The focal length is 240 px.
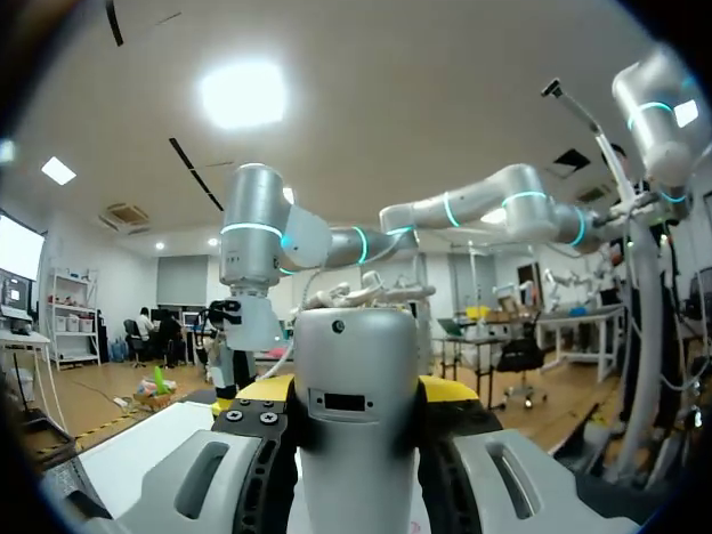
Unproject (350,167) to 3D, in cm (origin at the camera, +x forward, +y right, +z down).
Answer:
(265.4, -6.4, -116.6)

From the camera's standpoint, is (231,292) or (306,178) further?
(306,178)

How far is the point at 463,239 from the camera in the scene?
15.046 ft

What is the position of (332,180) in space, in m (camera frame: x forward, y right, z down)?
(2.904, -0.297, -1.086)

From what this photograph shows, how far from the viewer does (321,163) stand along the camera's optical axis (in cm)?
253.8

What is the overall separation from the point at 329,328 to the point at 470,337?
2218 millimetres

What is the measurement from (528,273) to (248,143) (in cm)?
568.2

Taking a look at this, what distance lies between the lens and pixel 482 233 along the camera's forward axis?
4461 millimetres

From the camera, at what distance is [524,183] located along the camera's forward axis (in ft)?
1.420

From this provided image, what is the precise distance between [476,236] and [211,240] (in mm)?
5379

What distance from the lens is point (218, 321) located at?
294 mm

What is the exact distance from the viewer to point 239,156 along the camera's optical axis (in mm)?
2199

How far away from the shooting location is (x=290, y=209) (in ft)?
1.268

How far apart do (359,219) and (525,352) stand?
10.450ft

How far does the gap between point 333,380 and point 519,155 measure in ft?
10.559

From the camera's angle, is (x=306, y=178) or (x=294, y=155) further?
(x=306, y=178)

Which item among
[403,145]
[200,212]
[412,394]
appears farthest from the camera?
[200,212]

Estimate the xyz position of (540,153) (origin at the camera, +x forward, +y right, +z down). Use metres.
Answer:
(2.057, 2.219, -1.409)

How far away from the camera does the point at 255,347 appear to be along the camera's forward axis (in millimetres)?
289

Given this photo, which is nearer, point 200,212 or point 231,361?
point 231,361

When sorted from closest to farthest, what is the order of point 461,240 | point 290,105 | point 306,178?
point 290,105 < point 306,178 < point 461,240

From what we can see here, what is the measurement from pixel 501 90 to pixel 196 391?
2.675 metres

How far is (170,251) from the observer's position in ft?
14.048
